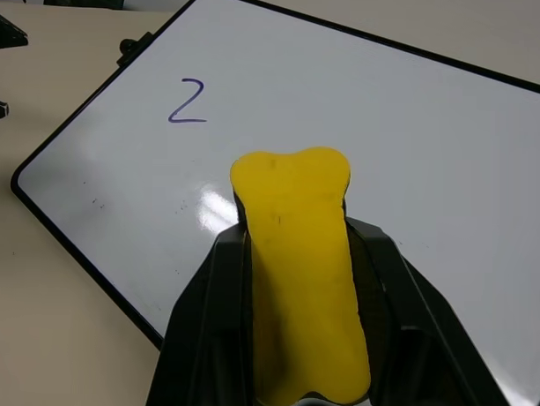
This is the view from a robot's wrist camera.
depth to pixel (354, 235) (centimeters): 9
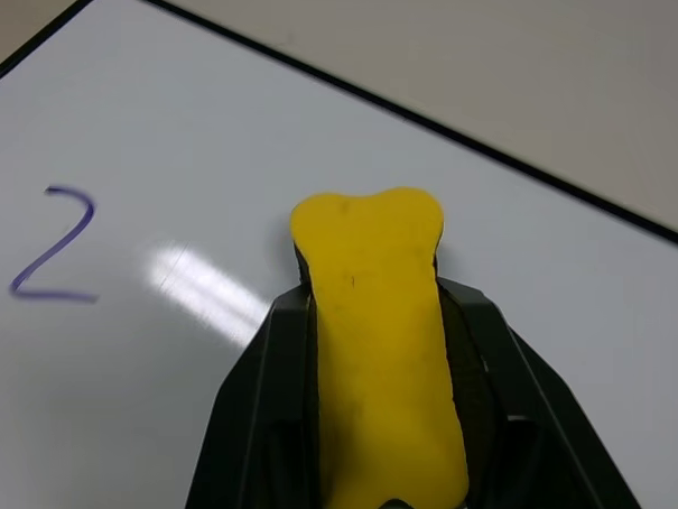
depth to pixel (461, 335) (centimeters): 8
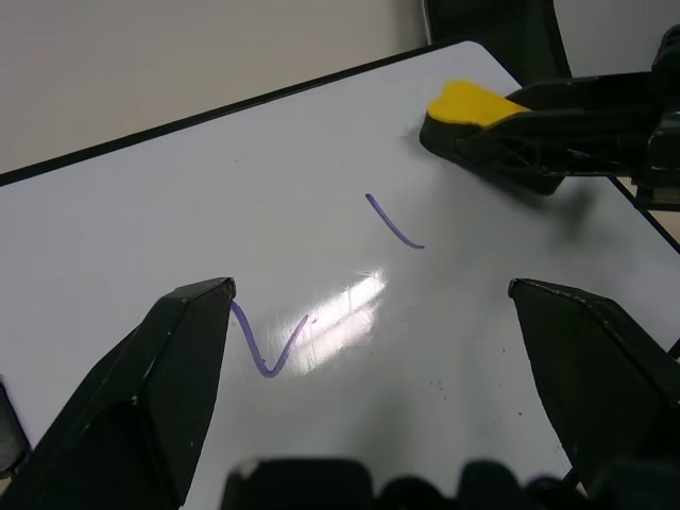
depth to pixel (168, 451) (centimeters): 7
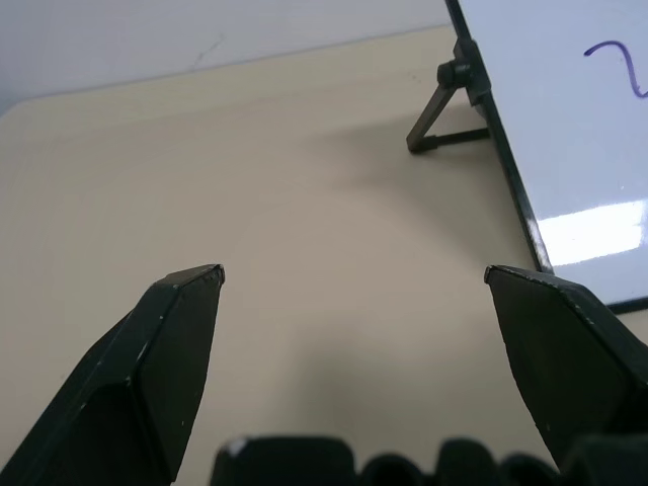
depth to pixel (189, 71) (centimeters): 49
